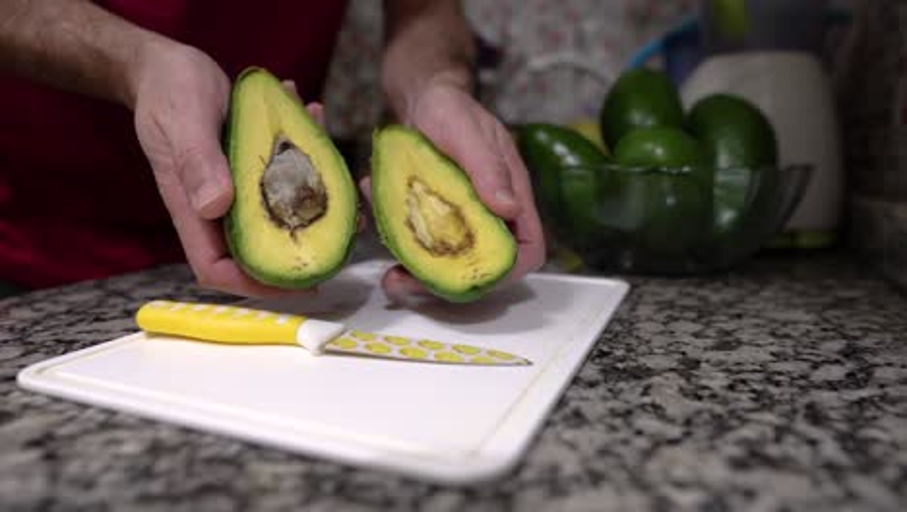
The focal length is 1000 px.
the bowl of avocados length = 21.9 centimetres
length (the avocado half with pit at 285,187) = 13.7 centimetres
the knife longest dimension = 23.1 centimetres
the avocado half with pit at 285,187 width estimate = 7.2 centimetres
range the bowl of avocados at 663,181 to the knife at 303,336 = 32.7 centimetres
